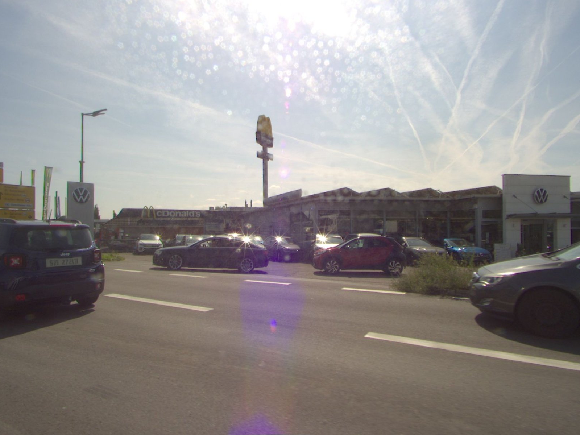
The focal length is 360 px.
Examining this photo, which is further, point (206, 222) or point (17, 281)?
point (206, 222)

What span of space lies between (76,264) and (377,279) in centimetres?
1003

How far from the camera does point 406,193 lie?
26.0 metres

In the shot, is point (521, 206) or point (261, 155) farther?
point (261, 155)

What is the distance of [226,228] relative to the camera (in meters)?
33.9

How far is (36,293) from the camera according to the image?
5207 mm

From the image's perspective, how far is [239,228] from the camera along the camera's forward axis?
3449 cm

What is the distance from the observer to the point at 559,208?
71.5 ft

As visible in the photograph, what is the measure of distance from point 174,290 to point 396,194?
18936 millimetres

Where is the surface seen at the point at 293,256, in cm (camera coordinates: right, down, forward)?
(18, 218, 2080)

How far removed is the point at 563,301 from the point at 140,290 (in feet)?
26.5

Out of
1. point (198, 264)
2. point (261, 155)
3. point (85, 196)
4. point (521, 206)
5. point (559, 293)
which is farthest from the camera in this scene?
point (261, 155)

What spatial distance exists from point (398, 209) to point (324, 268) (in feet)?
36.5

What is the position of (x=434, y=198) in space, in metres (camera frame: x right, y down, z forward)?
(10.19, -1.30, 25.63)

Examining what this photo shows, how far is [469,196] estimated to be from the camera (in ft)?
70.9

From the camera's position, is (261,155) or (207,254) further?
(261,155)

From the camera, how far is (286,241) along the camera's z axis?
23.0m

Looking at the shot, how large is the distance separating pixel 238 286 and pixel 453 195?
2212 centimetres

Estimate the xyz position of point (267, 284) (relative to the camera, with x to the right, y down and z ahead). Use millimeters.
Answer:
(-600, 1695, 9348)

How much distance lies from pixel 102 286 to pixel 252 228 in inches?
1033

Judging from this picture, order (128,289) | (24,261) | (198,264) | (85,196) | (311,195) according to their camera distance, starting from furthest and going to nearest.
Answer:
(311,195) > (85,196) > (198,264) > (128,289) > (24,261)

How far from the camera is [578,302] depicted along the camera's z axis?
4.68 m

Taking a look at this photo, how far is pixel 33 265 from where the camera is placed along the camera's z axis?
17.4ft
